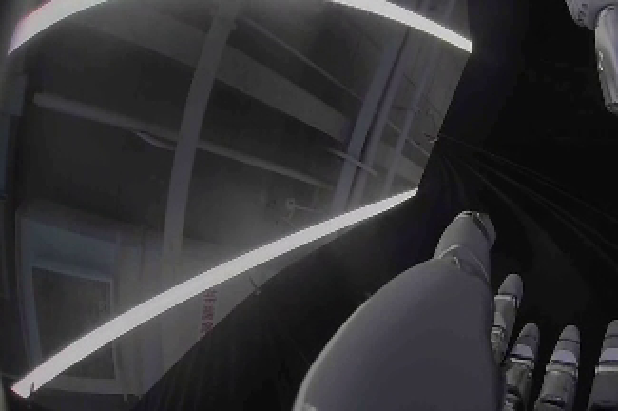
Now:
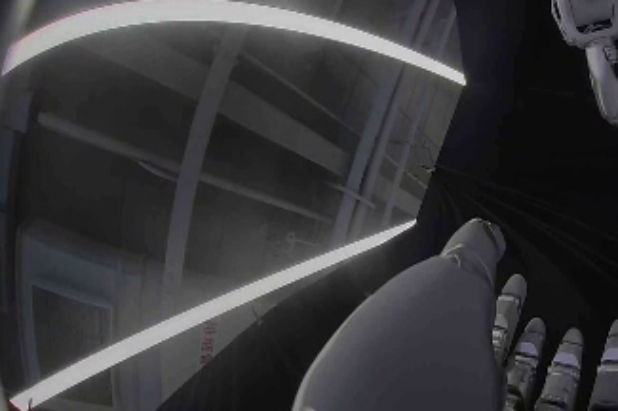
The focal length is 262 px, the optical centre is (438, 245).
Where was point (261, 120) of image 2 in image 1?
[260, 85]
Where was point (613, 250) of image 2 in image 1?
[617, 234]
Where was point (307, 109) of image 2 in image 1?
[307, 73]
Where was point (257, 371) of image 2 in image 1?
[255, 344]
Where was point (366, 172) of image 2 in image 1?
[367, 137]
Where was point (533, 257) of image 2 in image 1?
[535, 235]
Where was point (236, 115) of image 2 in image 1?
[235, 80]
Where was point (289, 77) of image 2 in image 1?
[290, 40]
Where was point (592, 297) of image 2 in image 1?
[593, 280]
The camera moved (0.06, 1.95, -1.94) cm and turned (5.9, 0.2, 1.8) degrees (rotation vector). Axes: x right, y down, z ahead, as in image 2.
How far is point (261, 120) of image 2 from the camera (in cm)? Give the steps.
In image 1: (260, 85)
Lens distortion: too large to triangulate
Depth ~ 160.3 cm
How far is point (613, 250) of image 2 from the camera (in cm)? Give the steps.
In image 1: (617, 234)
Lens distortion: too large to triangulate
Depth ~ 92.3 cm
